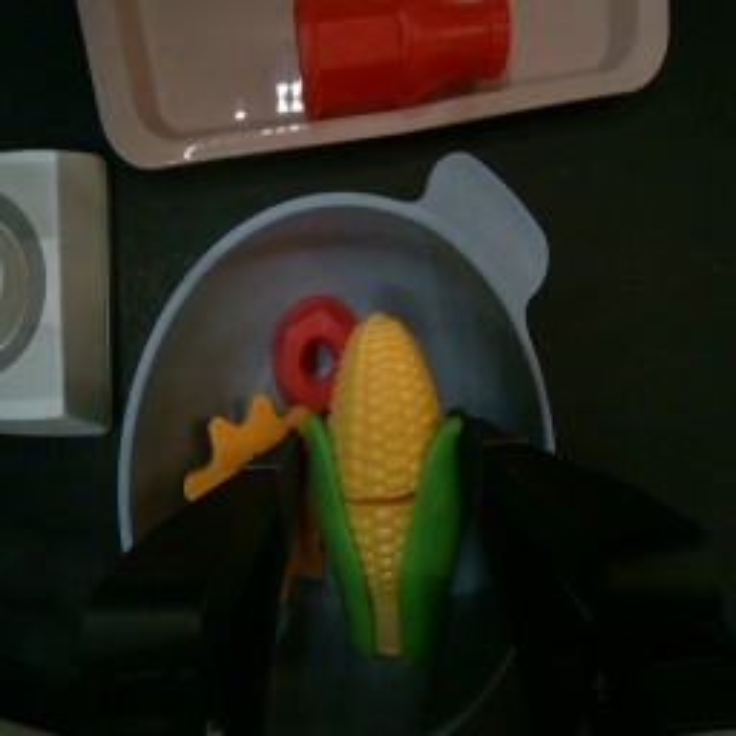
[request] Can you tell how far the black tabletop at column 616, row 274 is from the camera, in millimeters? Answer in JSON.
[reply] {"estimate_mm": 190}
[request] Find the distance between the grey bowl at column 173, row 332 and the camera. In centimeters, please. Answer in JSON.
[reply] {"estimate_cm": 12.8}
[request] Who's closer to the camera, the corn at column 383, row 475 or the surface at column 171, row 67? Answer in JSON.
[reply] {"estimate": "corn at column 383, row 475"}
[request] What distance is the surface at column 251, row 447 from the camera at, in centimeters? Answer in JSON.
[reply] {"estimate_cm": 14.6}
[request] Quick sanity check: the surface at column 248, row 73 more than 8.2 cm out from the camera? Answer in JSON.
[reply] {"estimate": true}
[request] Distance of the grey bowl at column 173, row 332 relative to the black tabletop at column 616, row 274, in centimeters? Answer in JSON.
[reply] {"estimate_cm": 17.4}
